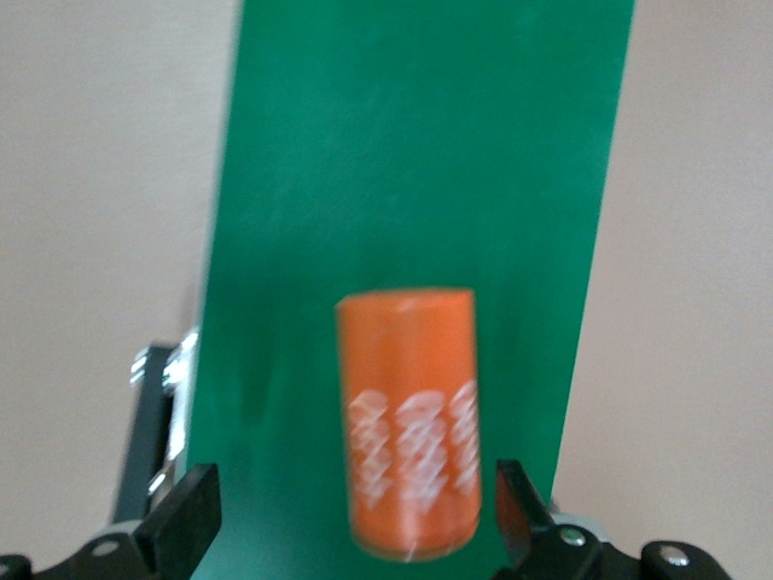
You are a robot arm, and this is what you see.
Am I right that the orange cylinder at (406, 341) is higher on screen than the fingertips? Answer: Yes.
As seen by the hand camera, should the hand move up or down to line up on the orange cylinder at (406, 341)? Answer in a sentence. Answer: Shift up.
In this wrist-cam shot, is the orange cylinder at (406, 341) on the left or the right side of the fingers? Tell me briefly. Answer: Right!
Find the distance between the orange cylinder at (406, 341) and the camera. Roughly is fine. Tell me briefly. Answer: Roughly 136mm.
